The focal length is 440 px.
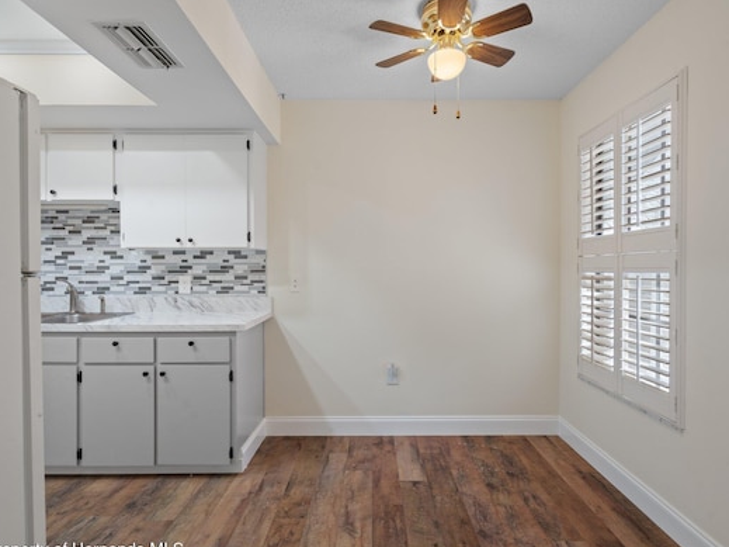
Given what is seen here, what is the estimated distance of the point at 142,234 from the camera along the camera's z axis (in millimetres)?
3083

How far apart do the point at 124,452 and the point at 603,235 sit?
3.15 metres

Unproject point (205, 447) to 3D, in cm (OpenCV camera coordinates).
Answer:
(-95, 105, 269)

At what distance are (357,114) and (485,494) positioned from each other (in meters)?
2.68

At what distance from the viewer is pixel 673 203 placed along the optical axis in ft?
6.56

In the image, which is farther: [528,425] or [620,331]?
[528,425]

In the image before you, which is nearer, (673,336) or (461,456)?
(673,336)

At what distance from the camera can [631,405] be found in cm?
234

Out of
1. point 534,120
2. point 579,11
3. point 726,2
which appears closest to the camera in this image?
point 726,2

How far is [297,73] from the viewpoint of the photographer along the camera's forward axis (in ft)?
9.55

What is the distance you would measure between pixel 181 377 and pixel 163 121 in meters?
1.64

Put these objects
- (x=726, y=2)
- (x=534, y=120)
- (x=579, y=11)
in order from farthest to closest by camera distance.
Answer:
(x=534, y=120) > (x=579, y=11) > (x=726, y=2)

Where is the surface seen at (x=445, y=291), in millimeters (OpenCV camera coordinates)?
(620, 139, 3341)

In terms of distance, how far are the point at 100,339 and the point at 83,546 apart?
1.08 metres

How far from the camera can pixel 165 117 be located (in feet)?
9.33

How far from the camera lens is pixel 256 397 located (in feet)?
10.4

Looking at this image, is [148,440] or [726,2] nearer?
[726,2]

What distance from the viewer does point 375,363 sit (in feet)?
11.0

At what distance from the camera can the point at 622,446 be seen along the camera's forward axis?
2454 millimetres

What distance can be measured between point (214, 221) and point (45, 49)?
131 centimetres

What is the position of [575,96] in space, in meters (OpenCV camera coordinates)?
(1.47, -1.24, 3.06)

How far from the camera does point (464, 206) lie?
333cm

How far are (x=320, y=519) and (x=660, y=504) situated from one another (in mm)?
1671
